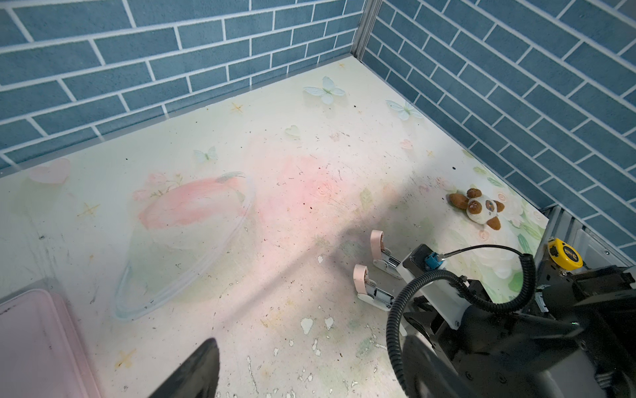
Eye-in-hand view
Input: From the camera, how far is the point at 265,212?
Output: Approximately 40.6 cm
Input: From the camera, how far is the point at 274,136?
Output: Approximately 49.4 cm
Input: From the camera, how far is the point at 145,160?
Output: Approximately 40.4 cm
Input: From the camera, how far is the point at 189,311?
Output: Approximately 31.2 cm
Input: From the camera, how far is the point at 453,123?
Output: Approximately 67.4 cm
